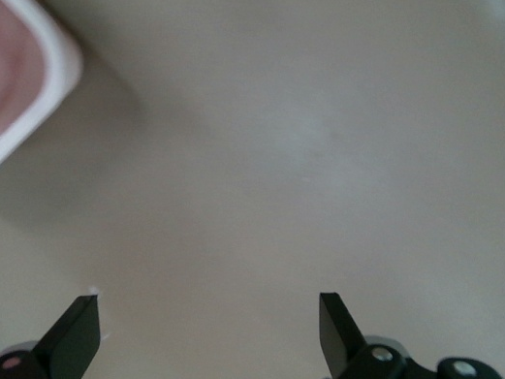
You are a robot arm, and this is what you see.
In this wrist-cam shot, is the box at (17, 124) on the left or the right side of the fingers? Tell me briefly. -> That's left.
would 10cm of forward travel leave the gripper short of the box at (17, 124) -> yes
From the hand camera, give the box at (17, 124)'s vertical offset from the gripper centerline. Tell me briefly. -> You need 7.5cm up.
